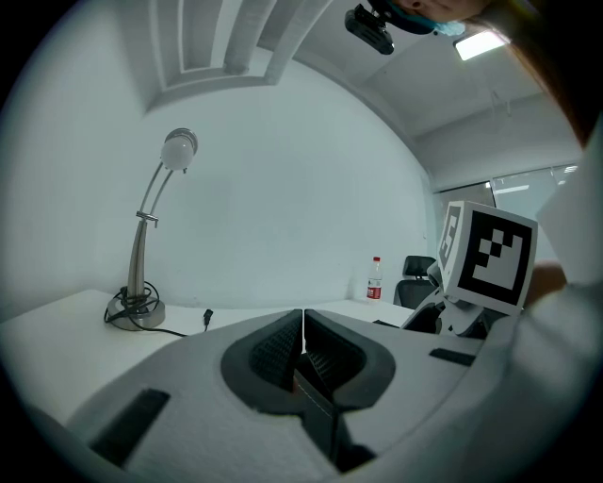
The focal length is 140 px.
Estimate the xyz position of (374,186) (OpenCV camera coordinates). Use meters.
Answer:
(0.489, -0.363, 0.857)

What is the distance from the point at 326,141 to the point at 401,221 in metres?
0.850

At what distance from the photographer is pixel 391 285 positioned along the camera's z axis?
0.900 m

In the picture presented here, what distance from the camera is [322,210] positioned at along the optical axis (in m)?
0.637

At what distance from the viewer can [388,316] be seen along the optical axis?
1.505 feet

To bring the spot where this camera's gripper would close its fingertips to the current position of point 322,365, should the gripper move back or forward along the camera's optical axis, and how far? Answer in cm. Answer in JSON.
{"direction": "back", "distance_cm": 3.5}

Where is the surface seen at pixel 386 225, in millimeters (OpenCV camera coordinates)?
(587, -100, 890)

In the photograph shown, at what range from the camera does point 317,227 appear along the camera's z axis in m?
0.617

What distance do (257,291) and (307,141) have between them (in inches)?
28.31

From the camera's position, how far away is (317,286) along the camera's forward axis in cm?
60.3

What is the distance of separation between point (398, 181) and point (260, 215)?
1209 mm

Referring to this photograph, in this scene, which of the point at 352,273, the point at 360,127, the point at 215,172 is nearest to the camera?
the point at 215,172

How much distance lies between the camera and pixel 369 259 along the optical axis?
2.560ft

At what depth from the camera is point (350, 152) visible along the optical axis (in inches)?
30.45

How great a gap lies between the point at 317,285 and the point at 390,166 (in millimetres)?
1149

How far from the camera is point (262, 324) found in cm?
7.6

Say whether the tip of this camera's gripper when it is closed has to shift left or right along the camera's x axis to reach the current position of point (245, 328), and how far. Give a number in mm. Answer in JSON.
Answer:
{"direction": "left", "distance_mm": 39}

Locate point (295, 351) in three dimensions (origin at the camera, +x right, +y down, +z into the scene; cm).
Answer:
(-0.4, 7.9, 8.6)

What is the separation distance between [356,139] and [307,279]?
3.157 feet

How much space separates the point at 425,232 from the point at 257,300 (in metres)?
1.818

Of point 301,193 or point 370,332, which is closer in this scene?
point 370,332

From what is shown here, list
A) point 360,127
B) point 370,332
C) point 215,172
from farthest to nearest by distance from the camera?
point 360,127, point 215,172, point 370,332

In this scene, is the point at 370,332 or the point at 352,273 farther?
the point at 352,273

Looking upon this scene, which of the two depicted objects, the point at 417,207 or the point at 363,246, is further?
the point at 417,207

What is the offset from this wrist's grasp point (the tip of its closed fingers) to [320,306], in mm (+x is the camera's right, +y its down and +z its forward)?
(72, 219, 444)

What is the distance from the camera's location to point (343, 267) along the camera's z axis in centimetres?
67.9

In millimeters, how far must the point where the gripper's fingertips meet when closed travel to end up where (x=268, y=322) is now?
42
